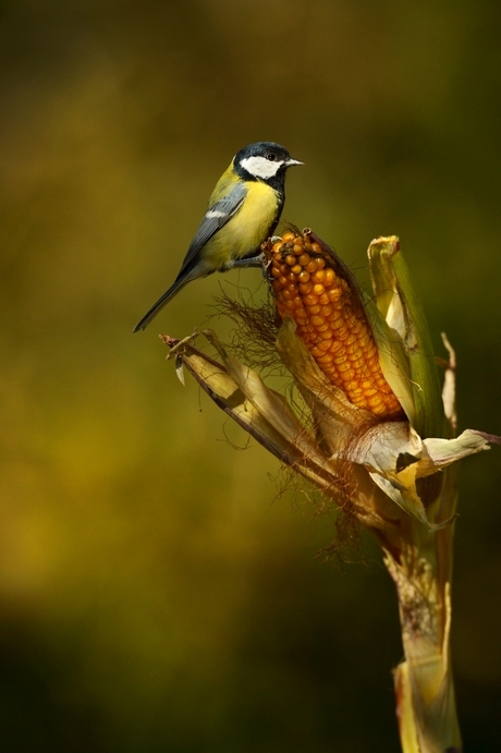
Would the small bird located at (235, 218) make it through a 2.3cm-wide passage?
Nope.
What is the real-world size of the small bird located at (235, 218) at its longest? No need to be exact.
15cm.
